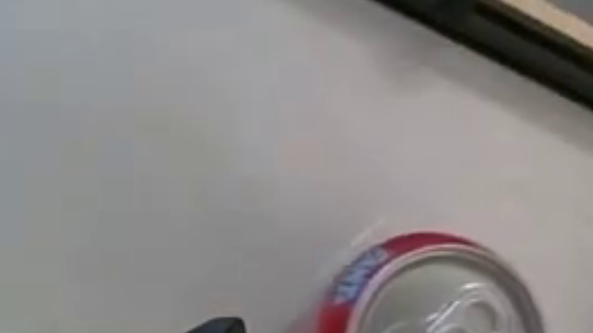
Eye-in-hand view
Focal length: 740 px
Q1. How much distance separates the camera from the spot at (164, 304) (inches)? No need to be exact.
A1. 12 inches.

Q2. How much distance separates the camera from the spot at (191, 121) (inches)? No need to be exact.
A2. 13 inches.

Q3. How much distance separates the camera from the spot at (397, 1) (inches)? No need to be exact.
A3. 13 inches.

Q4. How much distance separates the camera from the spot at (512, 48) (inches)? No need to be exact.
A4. 13 inches.

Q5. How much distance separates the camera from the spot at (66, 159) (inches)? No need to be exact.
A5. 12 inches.

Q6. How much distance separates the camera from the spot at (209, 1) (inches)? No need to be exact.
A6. 13 inches.

